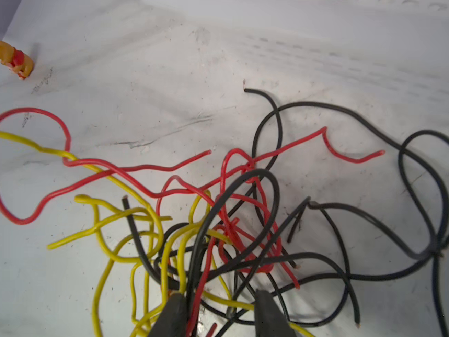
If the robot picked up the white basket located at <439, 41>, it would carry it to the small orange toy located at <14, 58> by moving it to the left in the frame.
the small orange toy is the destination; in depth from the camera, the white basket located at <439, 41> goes farther
